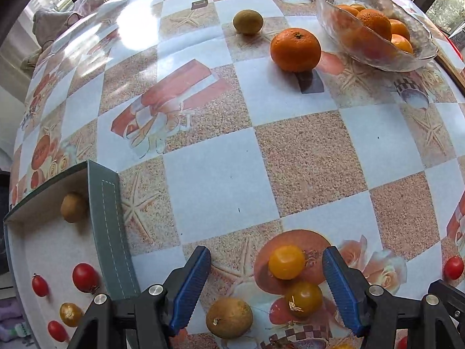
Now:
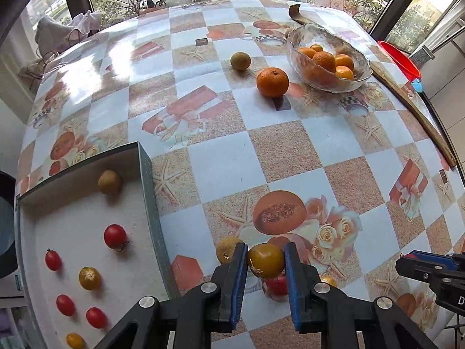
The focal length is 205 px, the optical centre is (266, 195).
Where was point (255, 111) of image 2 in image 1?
[267, 94]
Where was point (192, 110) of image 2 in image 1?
[174, 97]
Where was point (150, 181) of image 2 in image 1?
[114, 209]
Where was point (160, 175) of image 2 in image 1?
[129, 199]
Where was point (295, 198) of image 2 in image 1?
[321, 242]
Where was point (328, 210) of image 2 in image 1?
[367, 258]
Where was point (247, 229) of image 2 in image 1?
[245, 286]
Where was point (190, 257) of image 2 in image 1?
hidden
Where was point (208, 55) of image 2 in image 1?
[206, 18]
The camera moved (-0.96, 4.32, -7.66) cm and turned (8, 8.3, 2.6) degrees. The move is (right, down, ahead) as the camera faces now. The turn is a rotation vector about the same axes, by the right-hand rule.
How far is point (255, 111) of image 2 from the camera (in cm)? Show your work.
Match in image 1: (267, 94)
Lens distortion: too large to triangulate
Depth: about 22.1 cm
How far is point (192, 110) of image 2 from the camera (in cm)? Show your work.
Match in image 1: (174, 97)
Lens distortion: too large to triangulate
Depth: about 20.8 cm
